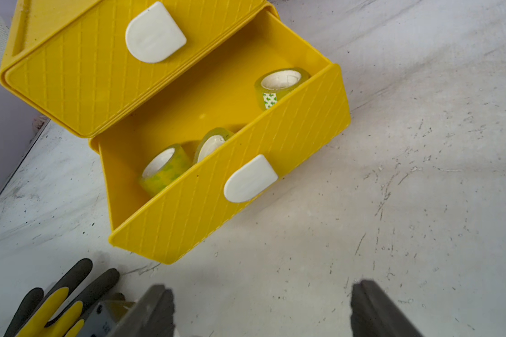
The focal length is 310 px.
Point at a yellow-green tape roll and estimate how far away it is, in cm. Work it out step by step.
Pixel: (172, 161)
Edge pixels: (142, 186), (185, 152)
Apparent size = √((185 − 142)² + (186 − 152)²) = 55 px
Physical size ≈ 4.3 cm
Depth = focal length × physical size ÷ apparent size = 310 × 4.3 ÷ 55 = 24.2 cm
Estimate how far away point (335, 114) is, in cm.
23.0
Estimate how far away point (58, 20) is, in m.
0.219
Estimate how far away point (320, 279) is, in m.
0.265
